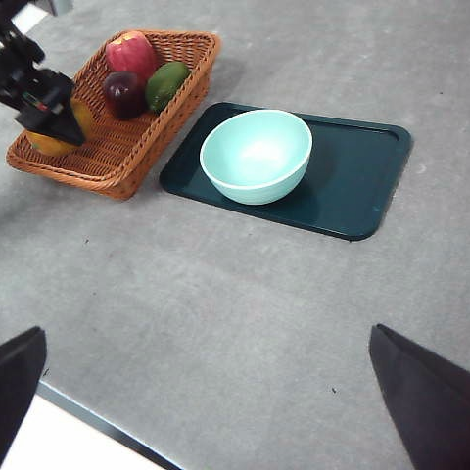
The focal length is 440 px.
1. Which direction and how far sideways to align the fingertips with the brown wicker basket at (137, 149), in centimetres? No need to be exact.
Left: 8 centimetres
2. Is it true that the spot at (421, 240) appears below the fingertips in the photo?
No
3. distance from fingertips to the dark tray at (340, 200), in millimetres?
381 millimetres
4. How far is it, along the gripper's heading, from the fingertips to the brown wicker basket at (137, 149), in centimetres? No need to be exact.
41 centimetres
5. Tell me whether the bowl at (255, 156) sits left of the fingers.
No
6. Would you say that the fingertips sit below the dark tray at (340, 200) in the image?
Yes
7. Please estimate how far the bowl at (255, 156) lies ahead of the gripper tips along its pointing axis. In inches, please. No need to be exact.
16 inches
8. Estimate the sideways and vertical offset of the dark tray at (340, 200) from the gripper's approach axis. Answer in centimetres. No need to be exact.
Right: 14 centimetres, down: 7 centimetres
